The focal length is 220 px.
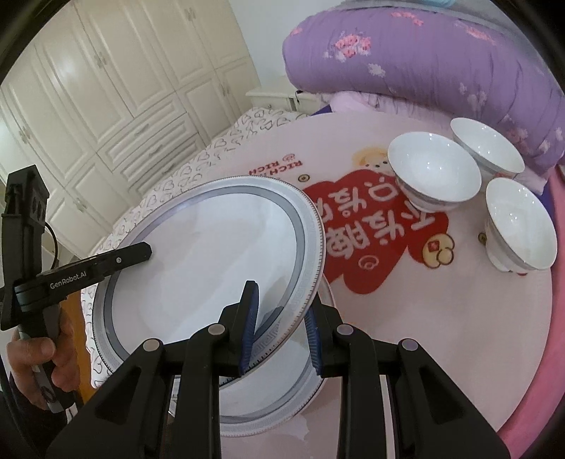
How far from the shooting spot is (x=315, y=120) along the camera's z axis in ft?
1.305

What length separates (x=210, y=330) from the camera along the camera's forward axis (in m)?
0.075

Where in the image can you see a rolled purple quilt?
(441, 59)

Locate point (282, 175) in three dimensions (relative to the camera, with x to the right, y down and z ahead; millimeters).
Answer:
(7, -85, 319)

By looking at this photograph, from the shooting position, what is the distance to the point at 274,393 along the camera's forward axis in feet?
0.445

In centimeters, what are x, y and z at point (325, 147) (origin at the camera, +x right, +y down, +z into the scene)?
(7.8, -14.0, 33.6)

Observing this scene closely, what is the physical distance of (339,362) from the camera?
0.063 m

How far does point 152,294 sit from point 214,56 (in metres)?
1.964

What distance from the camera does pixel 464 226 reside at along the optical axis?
187 mm

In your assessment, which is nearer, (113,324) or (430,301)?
(113,324)

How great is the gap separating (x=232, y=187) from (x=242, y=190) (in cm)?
1.2

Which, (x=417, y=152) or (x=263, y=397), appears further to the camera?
(x=417, y=152)

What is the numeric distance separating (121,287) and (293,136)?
362 mm

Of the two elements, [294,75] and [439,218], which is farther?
[294,75]

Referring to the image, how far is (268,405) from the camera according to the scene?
0.127m

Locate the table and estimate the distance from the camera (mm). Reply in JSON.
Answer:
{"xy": [441, 335], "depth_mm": 139}

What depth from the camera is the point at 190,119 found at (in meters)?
1.537

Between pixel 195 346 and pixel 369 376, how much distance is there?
0.058 metres

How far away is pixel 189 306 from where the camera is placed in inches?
5.87
